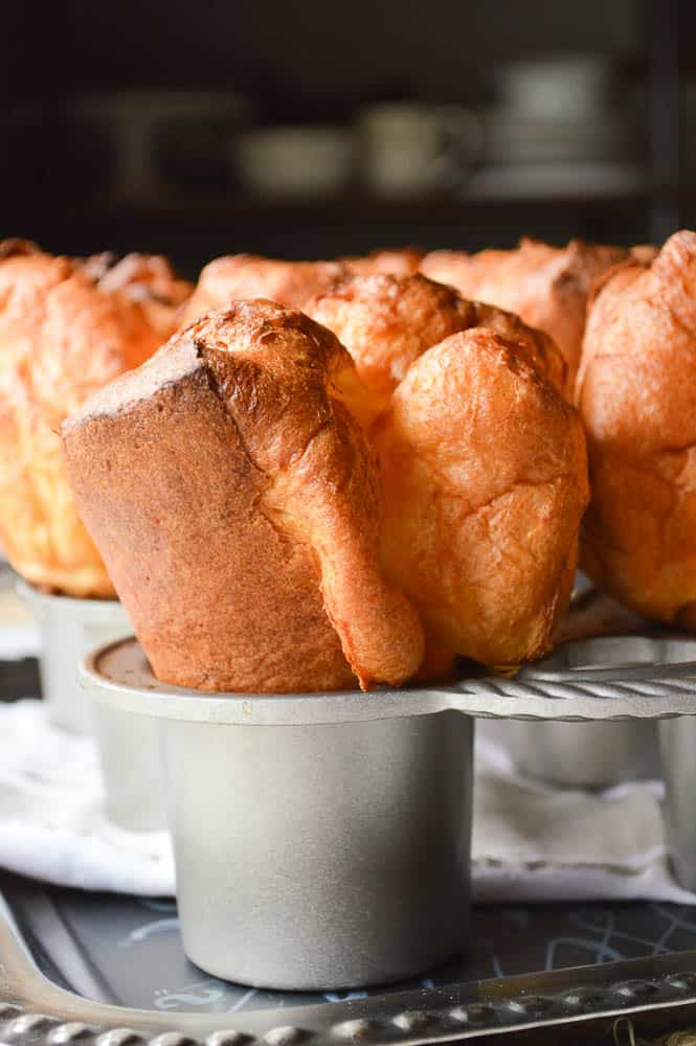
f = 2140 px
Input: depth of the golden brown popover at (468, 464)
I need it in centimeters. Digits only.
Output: 49.6
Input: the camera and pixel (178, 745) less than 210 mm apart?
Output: No
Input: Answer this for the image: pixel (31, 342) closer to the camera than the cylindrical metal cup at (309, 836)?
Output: No
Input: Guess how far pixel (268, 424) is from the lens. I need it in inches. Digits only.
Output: 18.6
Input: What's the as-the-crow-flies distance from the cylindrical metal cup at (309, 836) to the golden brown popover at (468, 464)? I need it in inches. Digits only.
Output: 3.7
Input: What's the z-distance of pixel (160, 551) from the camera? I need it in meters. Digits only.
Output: 0.490
